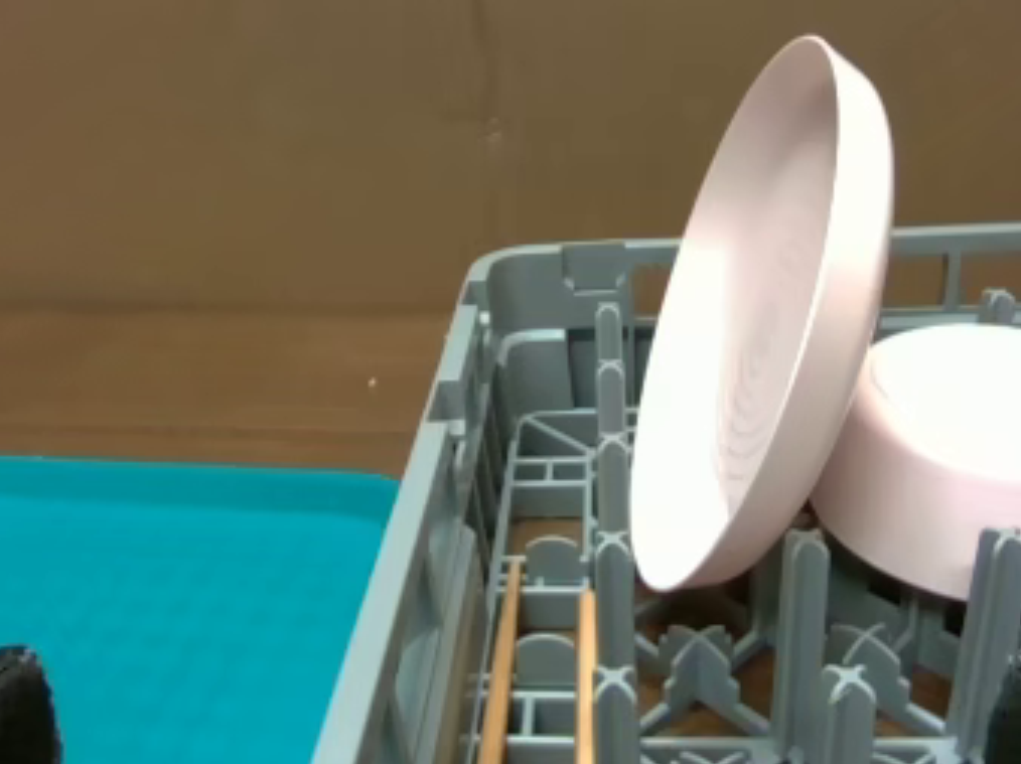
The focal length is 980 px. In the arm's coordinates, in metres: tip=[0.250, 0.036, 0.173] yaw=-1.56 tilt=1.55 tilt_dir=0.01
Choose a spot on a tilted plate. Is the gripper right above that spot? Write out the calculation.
Tilted plate: at (771, 321)
Going straight down, the gripper lands: below the picture
Gap right in the picture ≈ 0.084 m
Gap up in the picture ≈ 0.244 m
Picture right, in the arm's axes = (cos(yaw), sin(yaw)) = (cos(-1.56), sin(-1.56)) = (0.011, -1.000)
Picture up, in the arm's axes = (-sin(yaw), cos(yaw)) = (1.000, 0.011)
Move = gap right × picture right + gap up × picture up = 0.084 × (0.011, -1.000) + 0.244 × (1.000, 0.011) = (0.245, -0.081) m
New position = tip + move = (0.250, 0.036) + (0.245, -0.081) = (0.495, -0.045) m
Distance to move = √(0.245² + (-0.081)²) = 0.258 m
Lined up (within 0.02 m)? 0.258 ≥ 0.02, so no
